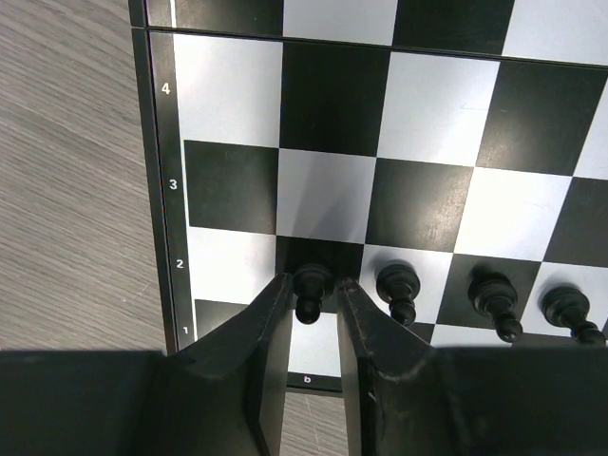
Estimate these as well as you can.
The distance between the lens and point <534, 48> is 11 centimeters.
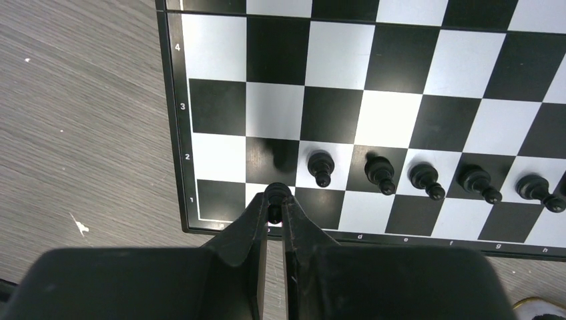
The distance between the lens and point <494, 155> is 17 centimeters.
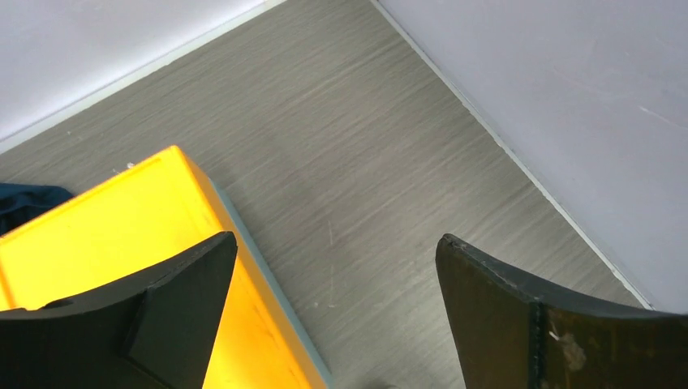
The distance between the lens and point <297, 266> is 39 centimeters.
